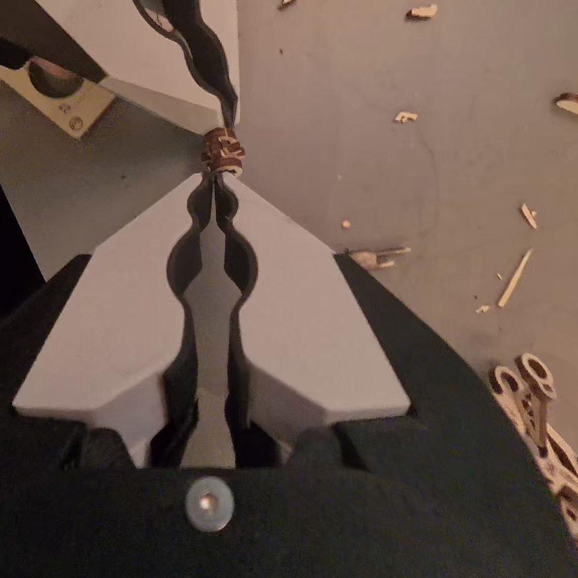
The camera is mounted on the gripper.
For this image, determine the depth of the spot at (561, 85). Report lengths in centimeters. 18.5
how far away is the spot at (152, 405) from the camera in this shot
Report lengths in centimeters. 7.0
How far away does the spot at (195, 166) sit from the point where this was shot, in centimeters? 15.9
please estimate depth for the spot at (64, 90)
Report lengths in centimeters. 14.0
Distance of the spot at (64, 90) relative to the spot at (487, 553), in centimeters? 17.3
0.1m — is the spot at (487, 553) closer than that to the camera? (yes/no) Yes.
